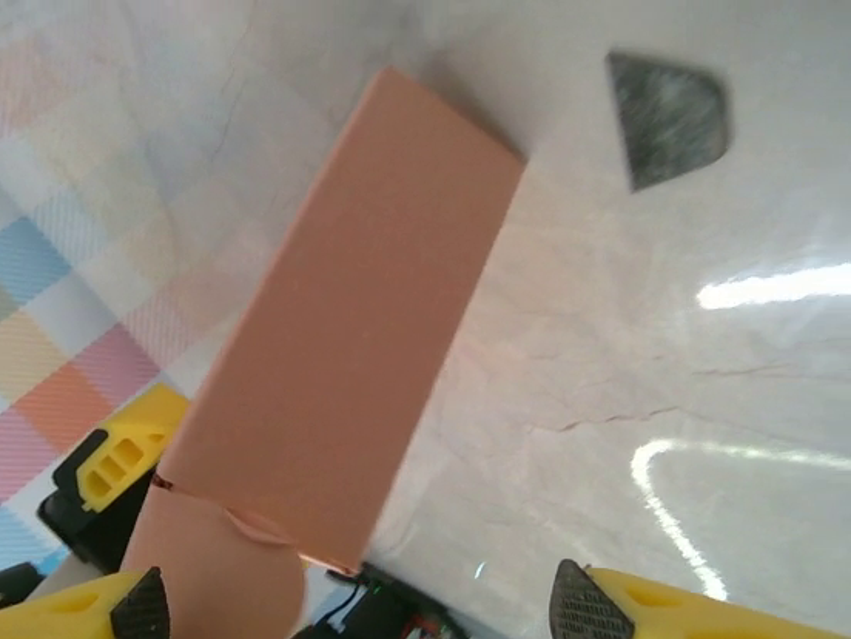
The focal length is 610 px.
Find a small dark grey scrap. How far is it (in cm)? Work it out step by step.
Pixel: (671, 104)
Edge pixels: (663, 61), (685, 172)
Apparent size = √((685 − 663)² + (172 − 61)²) = 113 px
Actual size ≈ 2.1 cm
Depth = focal length × actual size ÷ apparent size = 610 × 2.1 ÷ 113 = 11.3 cm
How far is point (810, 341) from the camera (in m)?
0.122
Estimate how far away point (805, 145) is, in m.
0.100
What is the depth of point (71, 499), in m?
0.256
